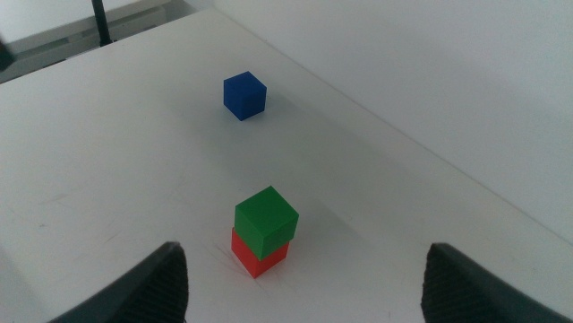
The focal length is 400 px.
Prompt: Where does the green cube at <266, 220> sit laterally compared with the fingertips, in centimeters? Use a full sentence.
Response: Lining my fingers up with the green cube at <266, 220> takes a sideways move of 2.7 cm left.

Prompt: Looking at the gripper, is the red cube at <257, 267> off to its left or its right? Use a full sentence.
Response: Horizontally, the red cube at <257, 267> is offset from the gripper to the left.

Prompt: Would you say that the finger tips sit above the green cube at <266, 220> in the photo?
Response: No.

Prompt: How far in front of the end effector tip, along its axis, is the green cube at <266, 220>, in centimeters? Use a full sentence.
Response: Depth-wise, along the approach, the green cube at <266, 220> lies in front of the fingers by 27.6 cm.

